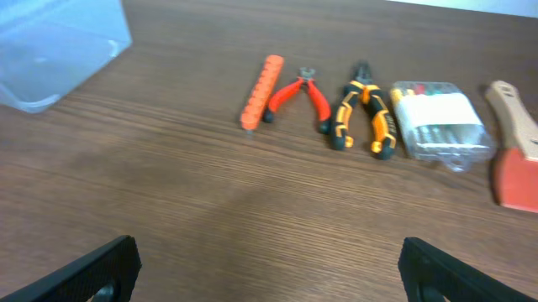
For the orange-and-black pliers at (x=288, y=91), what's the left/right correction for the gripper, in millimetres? 24 mm to the right
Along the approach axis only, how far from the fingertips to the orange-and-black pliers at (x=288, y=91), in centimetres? 24.5 cm
